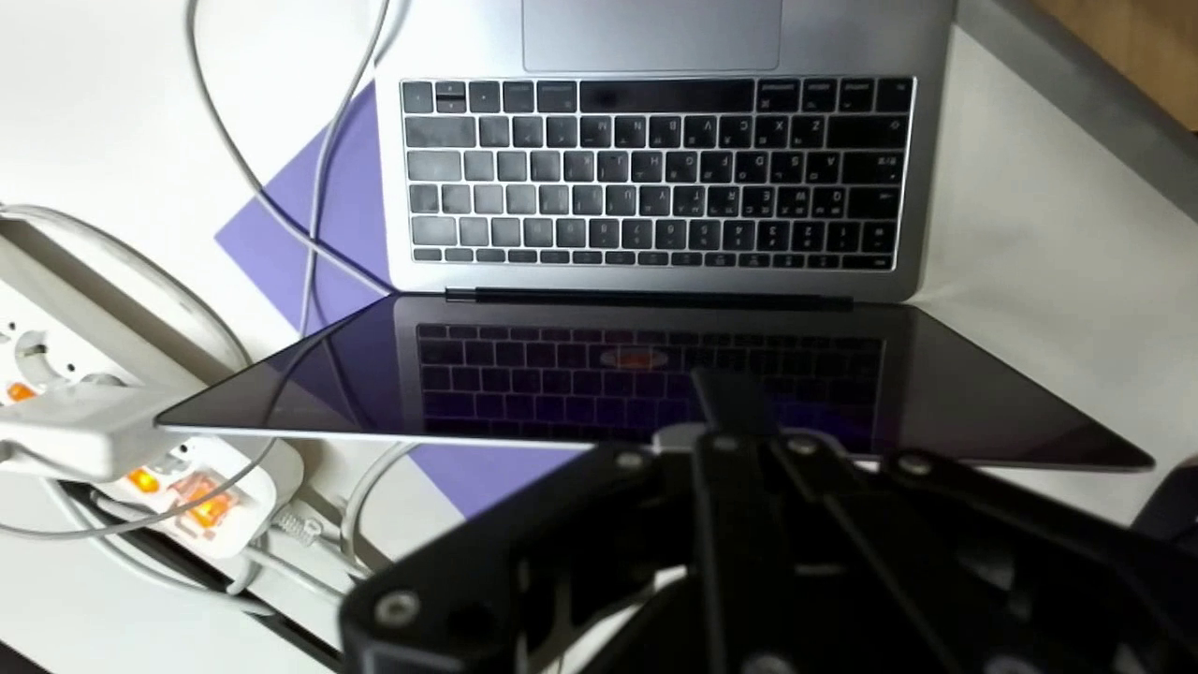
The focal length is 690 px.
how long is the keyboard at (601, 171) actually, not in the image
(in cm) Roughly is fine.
roughly 28 cm
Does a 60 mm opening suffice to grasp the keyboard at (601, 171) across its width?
no
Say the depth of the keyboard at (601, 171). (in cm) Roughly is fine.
roughly 38 cm
